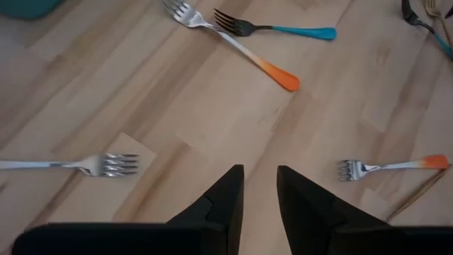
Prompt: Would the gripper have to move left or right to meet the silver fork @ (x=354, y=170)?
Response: Right

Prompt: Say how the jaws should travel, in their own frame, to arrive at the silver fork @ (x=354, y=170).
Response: Right 5.1 in, down 3.4 in, forward 6.8 in

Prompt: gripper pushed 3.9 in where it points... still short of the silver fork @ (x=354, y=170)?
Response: Yes

